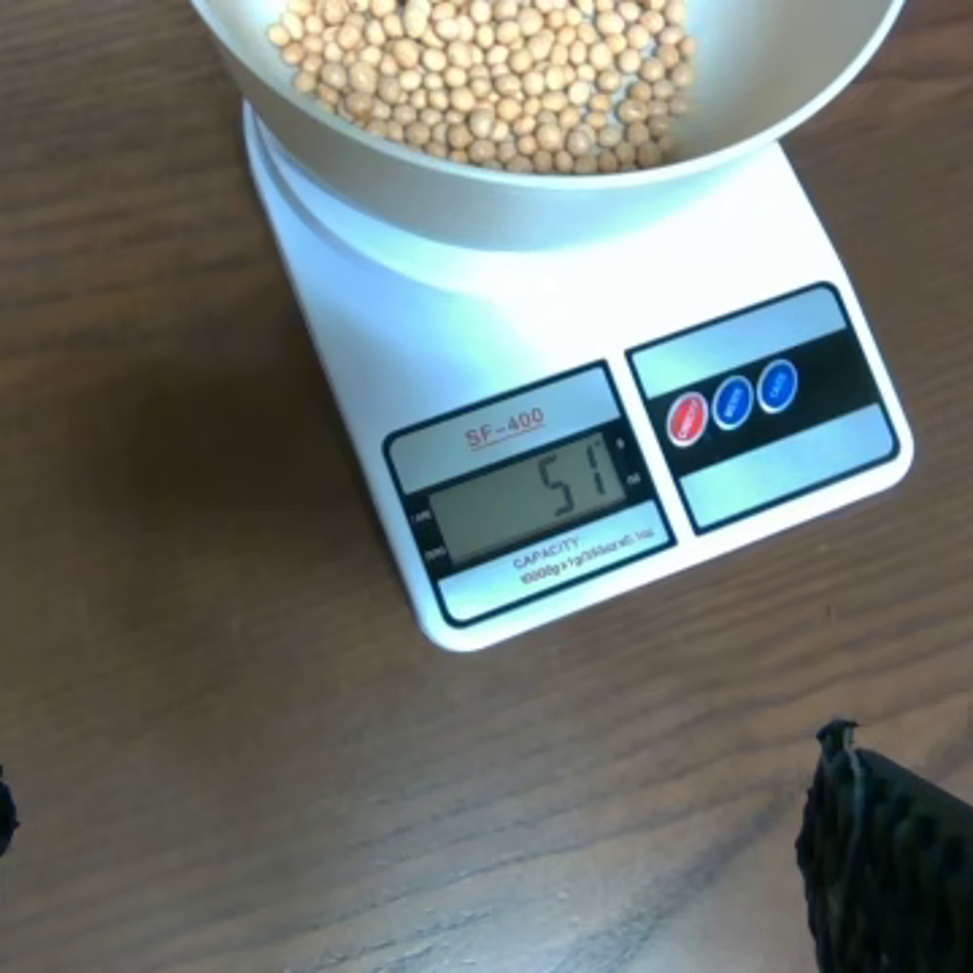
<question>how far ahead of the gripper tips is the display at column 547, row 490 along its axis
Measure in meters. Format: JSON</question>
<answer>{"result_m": 0.144}</answer>
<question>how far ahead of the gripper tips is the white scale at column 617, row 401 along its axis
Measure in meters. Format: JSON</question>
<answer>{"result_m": 0.159}</answer>
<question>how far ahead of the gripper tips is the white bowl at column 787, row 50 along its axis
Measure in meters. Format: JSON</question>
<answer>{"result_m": 0.168}</answer>
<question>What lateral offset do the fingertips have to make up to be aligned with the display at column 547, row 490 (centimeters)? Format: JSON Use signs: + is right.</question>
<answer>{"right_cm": 3.7}</answer>
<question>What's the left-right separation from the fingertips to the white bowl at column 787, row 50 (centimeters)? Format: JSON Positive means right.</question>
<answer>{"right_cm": 9.2}</answer>
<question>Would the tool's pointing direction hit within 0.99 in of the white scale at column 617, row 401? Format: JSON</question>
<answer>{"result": false}</answer>
